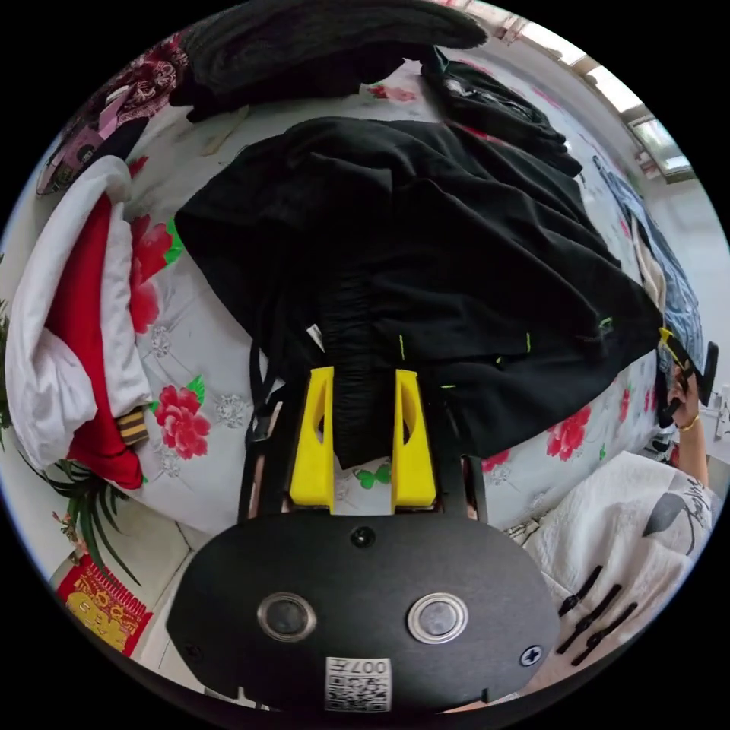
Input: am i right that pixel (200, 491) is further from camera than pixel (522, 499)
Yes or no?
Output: no
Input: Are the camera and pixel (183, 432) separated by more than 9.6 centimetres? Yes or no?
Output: yes
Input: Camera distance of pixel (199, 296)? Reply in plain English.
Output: Pixel (199, 296) is at a depth of 15.7 centimetres.
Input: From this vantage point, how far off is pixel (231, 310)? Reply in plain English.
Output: The z-distance from the camera to pixel (231, 310) is 16.0 centimetres.
